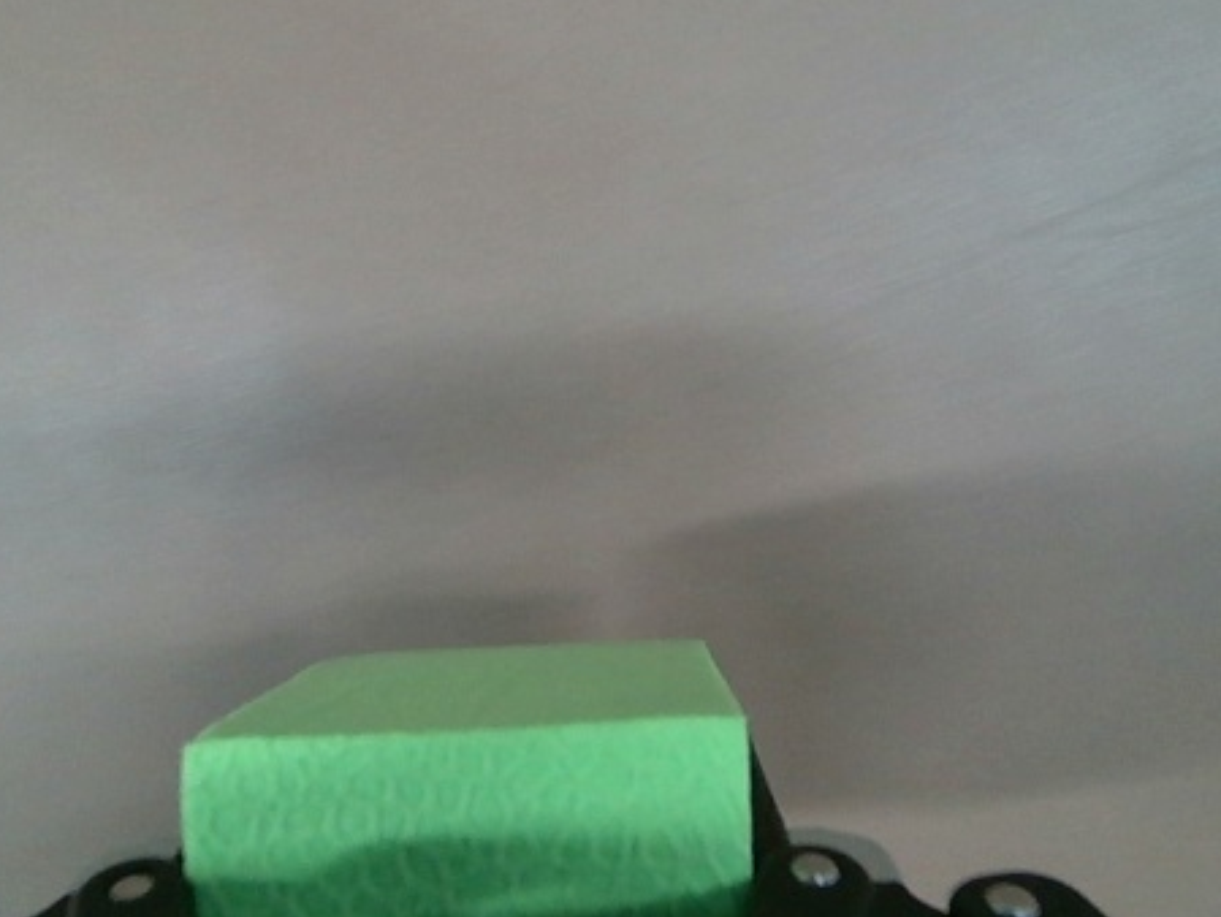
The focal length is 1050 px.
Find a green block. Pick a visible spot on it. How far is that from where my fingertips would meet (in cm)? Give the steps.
Where the fingertips would meet: at (507, 763), depth: about 16.4 cm
Green block: at (465, 836), depth: about 10.7 cm
Ahead = object depth - fingertip depth = 10.7 - 16.4 = -5.7 cm
Right of the fingertips: about -0.1 cm
Down from the fingertips: about -1.3 cm
Total distance = sqrt(ahead^2 + right^2 + down^2) = sqrt((-5.7)^2 + (-0.1)^2 + (-1.3)^2) = 5.8 cm
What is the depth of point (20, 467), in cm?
25.6
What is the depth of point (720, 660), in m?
0.23
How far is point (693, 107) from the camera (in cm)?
22.4
